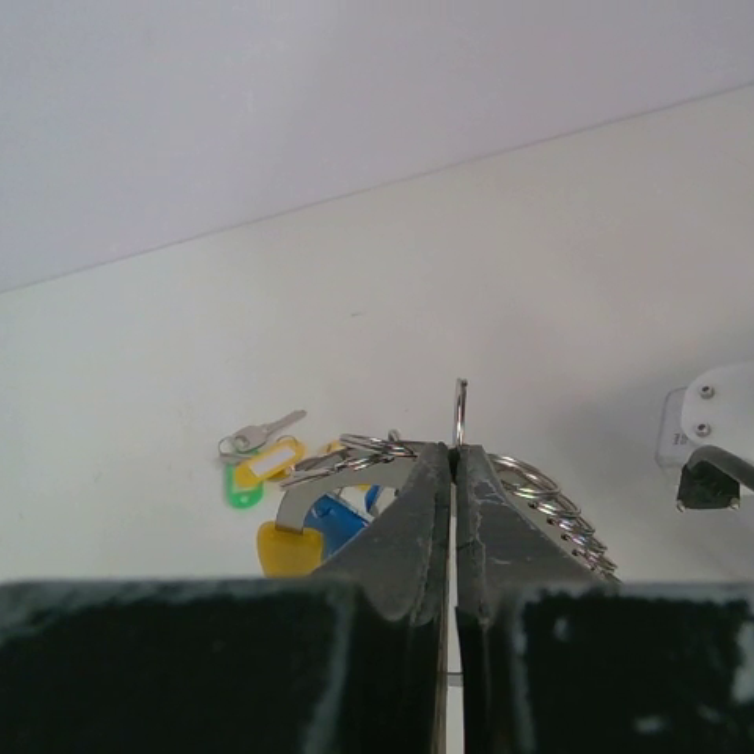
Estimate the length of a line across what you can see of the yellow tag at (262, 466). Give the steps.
Physical span ~ 4.8 cm
Opposite edges: (235, 483), (301, 443)
Apparent span = sqrt((301 - 235)**2 + (483 - 443)**2) = 77 px
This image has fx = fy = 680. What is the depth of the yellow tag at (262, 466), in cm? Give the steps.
Depth = focal length * physical span / apparent span = 680 * 4.8 / 77 = 42.4 cm
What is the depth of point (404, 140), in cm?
66.2
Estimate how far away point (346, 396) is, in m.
0.485
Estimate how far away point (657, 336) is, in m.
0.515
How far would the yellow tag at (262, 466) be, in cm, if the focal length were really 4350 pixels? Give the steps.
Depth = focal length * physical span / apparent span = 4350 * 4.8 / 77 = 271.2 cm
